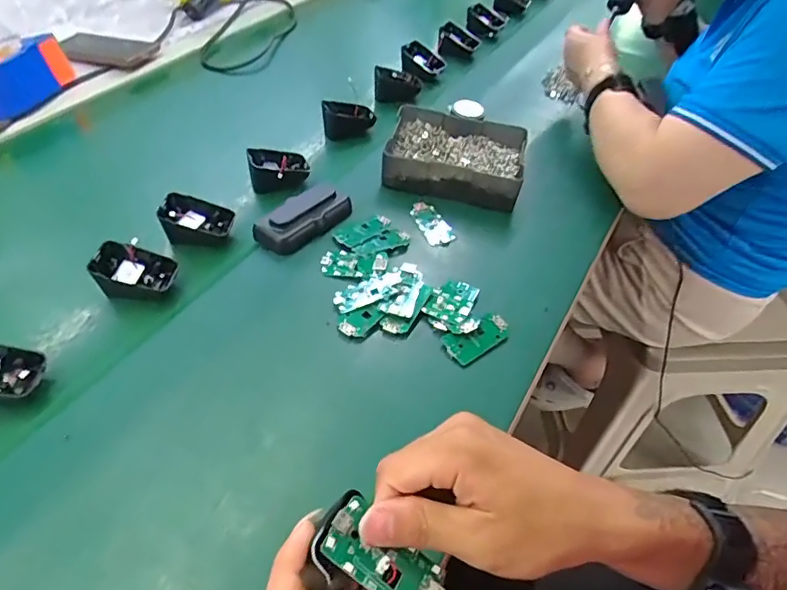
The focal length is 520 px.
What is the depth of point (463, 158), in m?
0.607
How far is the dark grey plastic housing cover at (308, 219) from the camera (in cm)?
54.9
